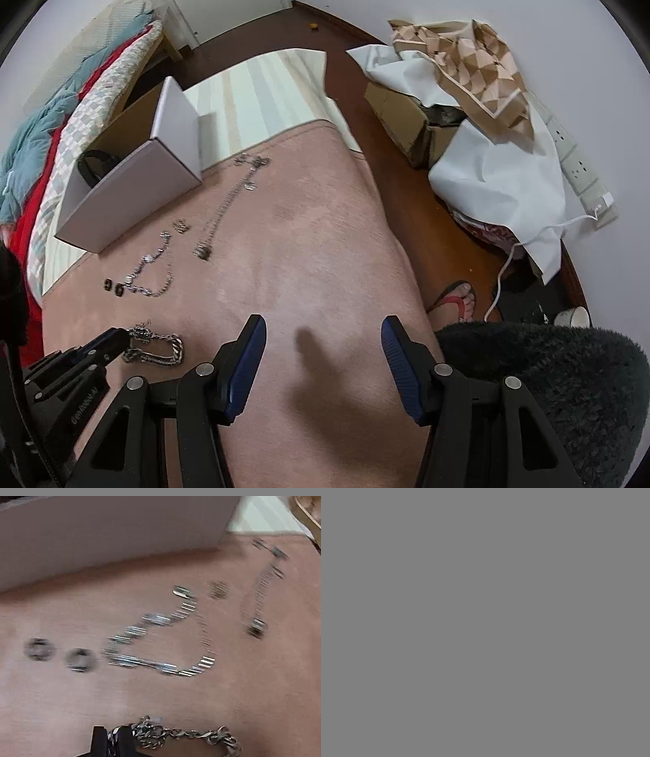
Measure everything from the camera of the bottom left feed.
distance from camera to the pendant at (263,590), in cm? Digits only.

19.0

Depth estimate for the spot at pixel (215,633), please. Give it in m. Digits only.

0.167

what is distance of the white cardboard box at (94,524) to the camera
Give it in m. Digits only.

0.134

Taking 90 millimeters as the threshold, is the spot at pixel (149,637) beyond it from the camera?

yes

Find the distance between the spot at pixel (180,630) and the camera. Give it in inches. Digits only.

6.4

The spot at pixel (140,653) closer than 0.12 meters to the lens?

no

